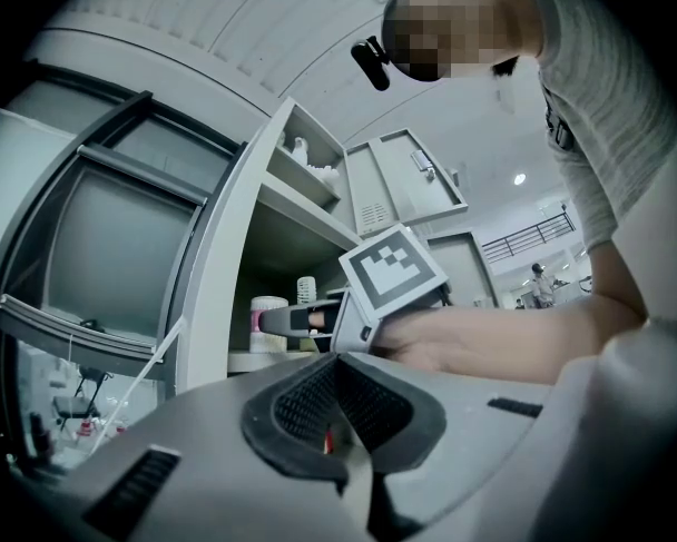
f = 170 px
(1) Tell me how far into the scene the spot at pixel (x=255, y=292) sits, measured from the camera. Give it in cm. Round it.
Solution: I'd estimate 54 centimetres.
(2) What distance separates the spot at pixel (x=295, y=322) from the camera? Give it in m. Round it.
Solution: About 0.15 metres.
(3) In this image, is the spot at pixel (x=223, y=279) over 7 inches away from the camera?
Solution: no
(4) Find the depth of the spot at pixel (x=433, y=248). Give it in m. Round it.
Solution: Depth: 0.33 metres.
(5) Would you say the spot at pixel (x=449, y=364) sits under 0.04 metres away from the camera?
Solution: no
